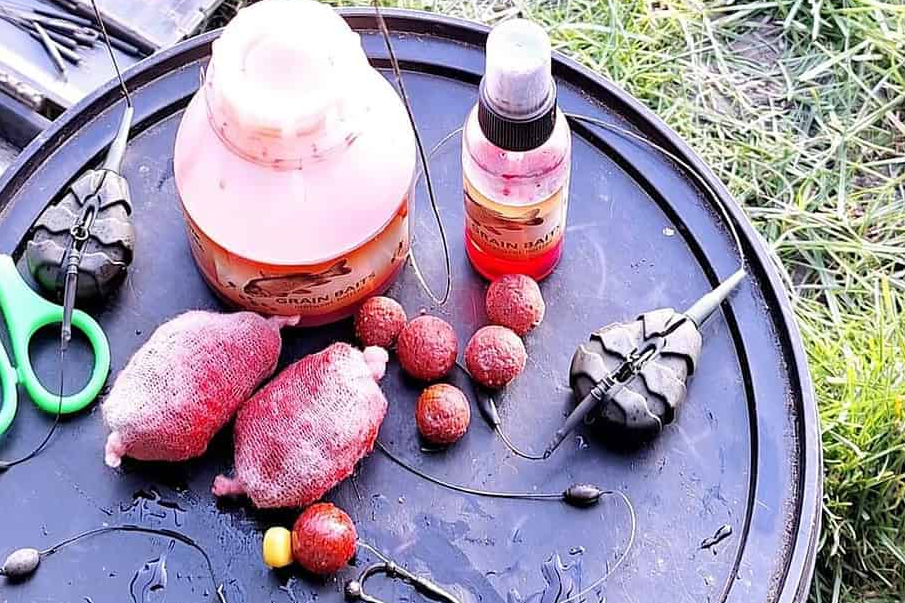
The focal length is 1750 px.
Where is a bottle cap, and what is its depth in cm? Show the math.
Pixel: (287, 81)
Opposite edges: (246, 154), (326, 5)
Apparent span = √((326 − 246)² + (154 − 5)²) = 169 px
Actual span ≈ 5.2 cm
Distance = focal length × actual span / apparent span = 1750 × 5.2 / 169 = 53.8 cm
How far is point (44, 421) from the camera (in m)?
0.598
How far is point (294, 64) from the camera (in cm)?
53.2
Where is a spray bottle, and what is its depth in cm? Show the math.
Pixel: (516, 158)
Opposite edges: (514, 272), (518, 18)
Apparent span = √((518 − 514)² + (272 − 18)²) = 254 px
Actual span ≈ 8.3 cm
Distance = focal length × actual span / apparent span = 1750 × 8.3 / 254 = 57.2 cm
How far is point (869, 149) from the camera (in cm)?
81.2
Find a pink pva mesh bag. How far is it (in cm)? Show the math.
Pixel: (187, 384)
Opposite edges: (105, 451), (294, 318)
Apparent span = √((294 − 105)² + (451 − 318)²) = 231 px
Actual span ≈ 7.6 cm
Distance = focal length × actual span / apparent span = 1750 × 7.6 / 231 = 57.6 cm
